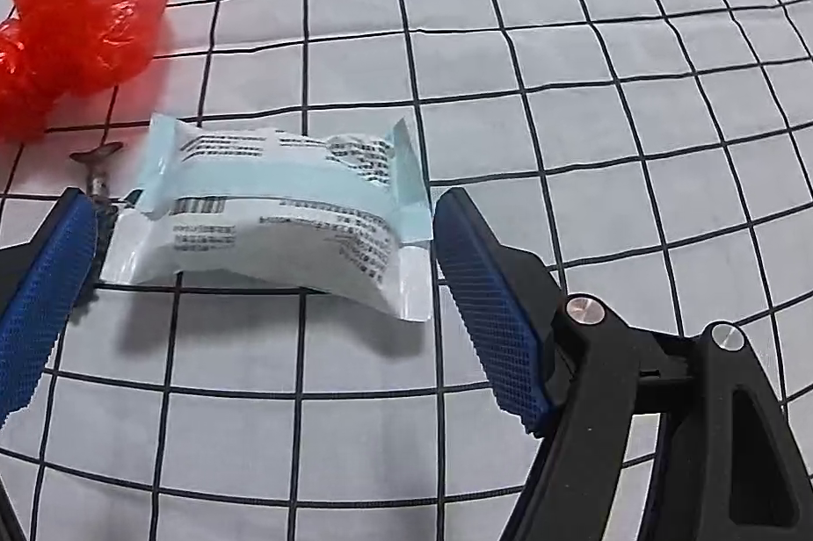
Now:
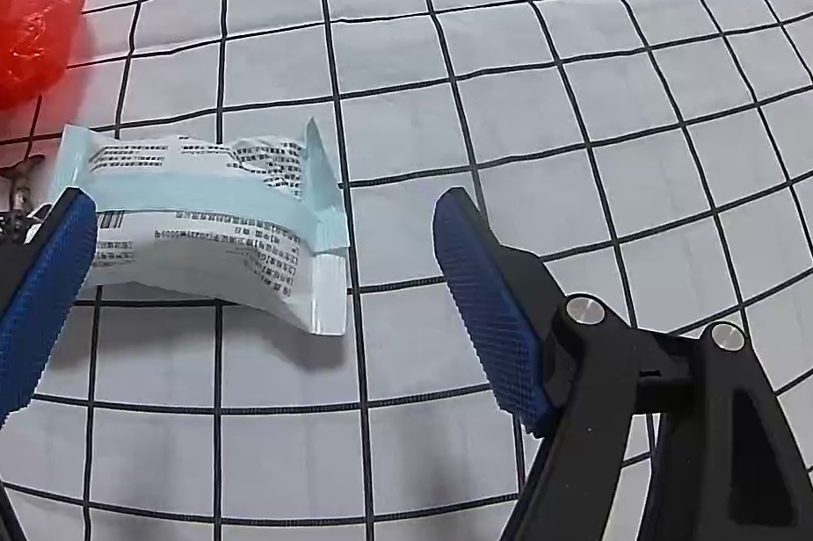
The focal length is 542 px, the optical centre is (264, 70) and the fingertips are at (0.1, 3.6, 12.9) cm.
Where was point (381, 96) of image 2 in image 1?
[456, 103]
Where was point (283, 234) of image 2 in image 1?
[379, 225]
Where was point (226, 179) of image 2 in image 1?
[326, 171]
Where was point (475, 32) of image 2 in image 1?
[542, 48]
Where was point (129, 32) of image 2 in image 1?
[209, 28]
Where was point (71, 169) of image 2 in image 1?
[157, 157]
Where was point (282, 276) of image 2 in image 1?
[377, 264]
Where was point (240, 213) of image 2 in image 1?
[340, 203]
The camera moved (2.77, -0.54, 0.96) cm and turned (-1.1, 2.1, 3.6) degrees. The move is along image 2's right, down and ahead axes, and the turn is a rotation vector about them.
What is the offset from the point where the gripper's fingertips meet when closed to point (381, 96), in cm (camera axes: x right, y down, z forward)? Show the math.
Match in image 1: (456, 103)
Lens distortion: too large to triangulate
Estimated depth: about 21.0 cm
Right of the camera = (x - centre x) * depth / focal length = (381 - 264) * 21.0 / 542 = 4.5 cm
Down from the camera = (y - centre y) * depth / focal length = (96 - 70) * 21.0 / 542 = 1.0 cm
From the fingertips = (right, down, depth) - fingertips = (4.5, 1.0, 21.0) - (0.1, 3.6, 12.9) = (4.4, -2.6, 8.1) cm
Between the fingers? no
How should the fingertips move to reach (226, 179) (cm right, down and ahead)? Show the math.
Match in image 1: (326, 171)
Lens distortion: small
With the camera's turn undone = (326, 171) rotated by (1.1, -2.1, -3.6) degrees = (312, 156)
Parallax in x = 312 - 226 = 86 px
Pixels from centre = 312 - 264 = 48 px
Depth = (focal length * move right - pixels from centre * move ahead) / parallax = (542 * 2.77 - 48 * 0.96) / 86 = (1501.34 - 46.08) / 86 = 1455.26 / 86 = 16.9 cm
Right of the camera = (x - centre x) * depth / focal length = (226 - 264) * 16.9 / 542 = -1.2 cm
Down from the camera = (y - centre y) * depth / focal length = (179 - 70) * 16.9 / 542 = 3.4 cm
From the fingertips = (right, down, depth) - fingertips = (-1.2, 3.4, 16.9) - (0.1, 3.6, 12.9) = (-1.3, -0.2, 4.0) cm
Between the fingers? no
